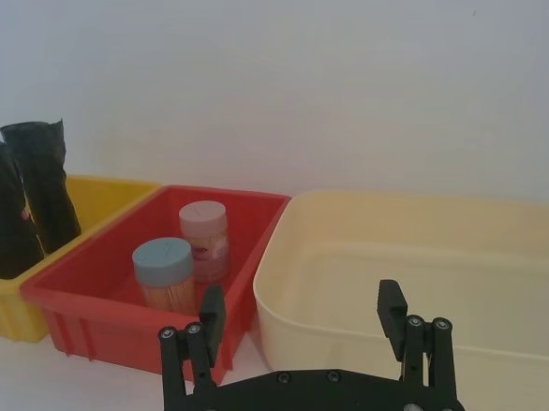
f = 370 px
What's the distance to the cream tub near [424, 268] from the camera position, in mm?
427
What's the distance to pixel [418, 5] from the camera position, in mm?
393
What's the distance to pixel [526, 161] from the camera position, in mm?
434
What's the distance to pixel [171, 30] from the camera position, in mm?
479
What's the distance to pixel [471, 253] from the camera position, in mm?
444
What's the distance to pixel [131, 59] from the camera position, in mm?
507
